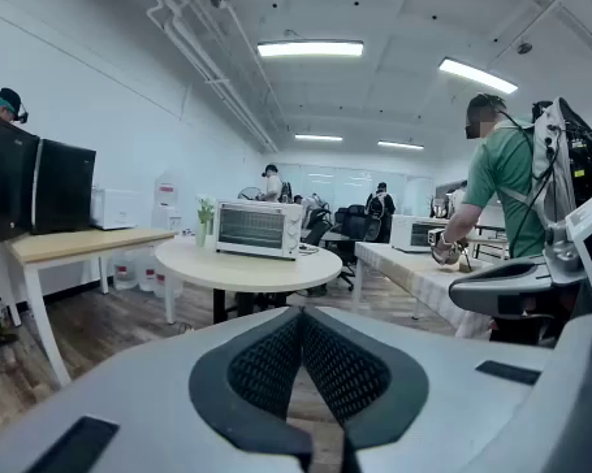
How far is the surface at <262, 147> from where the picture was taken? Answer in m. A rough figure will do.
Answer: 6.32 meters
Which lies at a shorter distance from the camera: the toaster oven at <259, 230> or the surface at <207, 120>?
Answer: the toaster oven at <259, 230>
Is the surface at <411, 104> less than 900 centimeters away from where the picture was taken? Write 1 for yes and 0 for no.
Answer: 1
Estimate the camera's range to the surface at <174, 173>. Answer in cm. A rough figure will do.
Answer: 267 centimeters
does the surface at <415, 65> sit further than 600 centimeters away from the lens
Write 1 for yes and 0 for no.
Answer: 0
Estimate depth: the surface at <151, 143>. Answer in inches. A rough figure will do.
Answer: 85 inches
